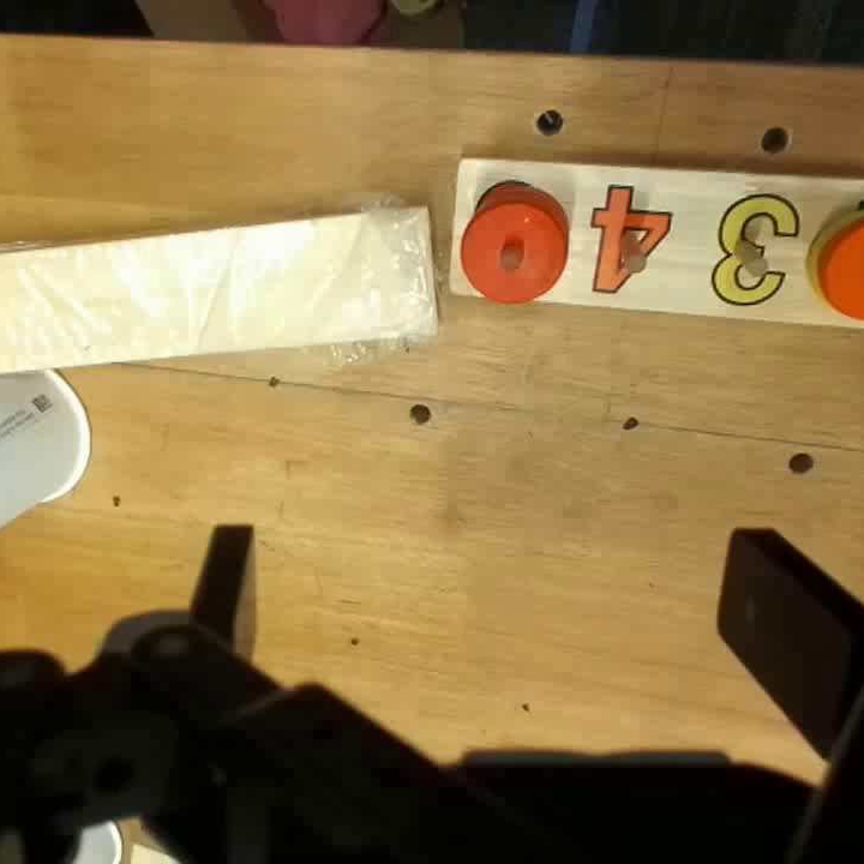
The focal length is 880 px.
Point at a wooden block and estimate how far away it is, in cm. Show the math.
Position in the image: (720, 229)
Edges: (767, 319), (774, 175)
Apparent size = √((774 − 767)² + (319 − 175)²) = 144 px
Real size ≈ 5.2 cm
Distance = focal length × real size ÷ apparent size = 880 × 5.2 ÷ 144 = 31.8 cm
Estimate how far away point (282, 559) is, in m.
0.447
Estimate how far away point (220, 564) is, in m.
0.140
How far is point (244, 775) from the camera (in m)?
0.092
